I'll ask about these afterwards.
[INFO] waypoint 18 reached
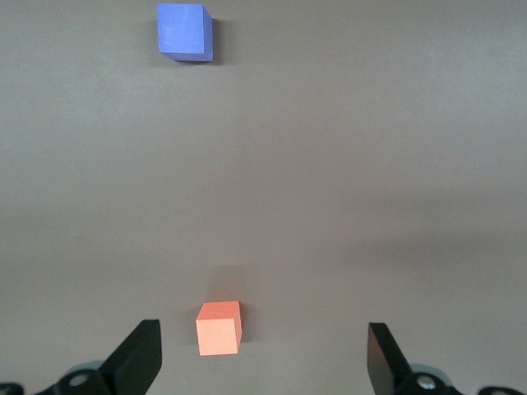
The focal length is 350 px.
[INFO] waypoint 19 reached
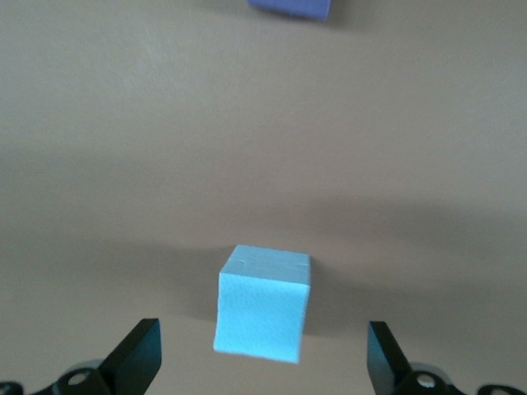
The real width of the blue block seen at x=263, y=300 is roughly 58 mm.
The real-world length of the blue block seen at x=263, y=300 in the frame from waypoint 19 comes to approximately 82 mm.
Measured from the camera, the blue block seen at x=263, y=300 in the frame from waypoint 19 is 230 mm away.
